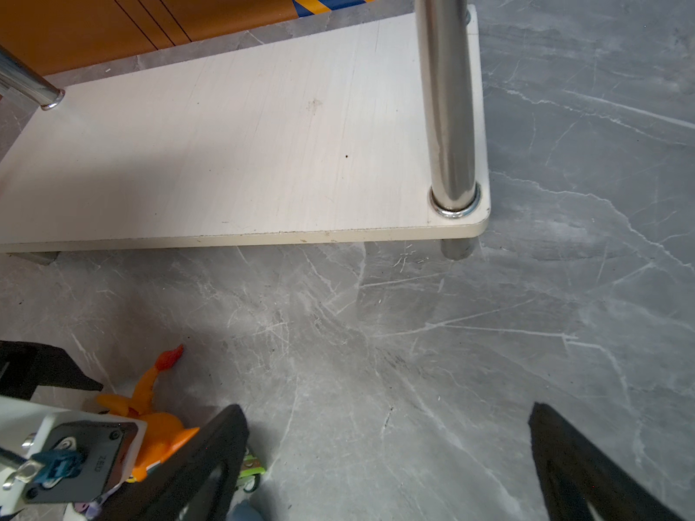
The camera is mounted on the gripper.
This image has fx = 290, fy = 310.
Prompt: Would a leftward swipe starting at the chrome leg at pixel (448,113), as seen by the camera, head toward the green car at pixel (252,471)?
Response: Yes

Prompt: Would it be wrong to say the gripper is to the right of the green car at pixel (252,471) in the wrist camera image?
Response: No

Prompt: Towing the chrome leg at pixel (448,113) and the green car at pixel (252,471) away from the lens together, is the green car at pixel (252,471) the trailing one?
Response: No

